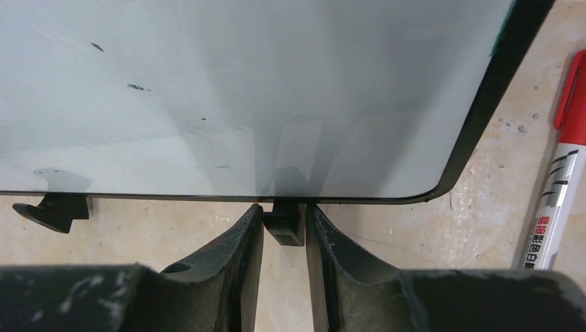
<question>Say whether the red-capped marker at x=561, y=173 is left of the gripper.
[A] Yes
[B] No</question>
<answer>B</answer>
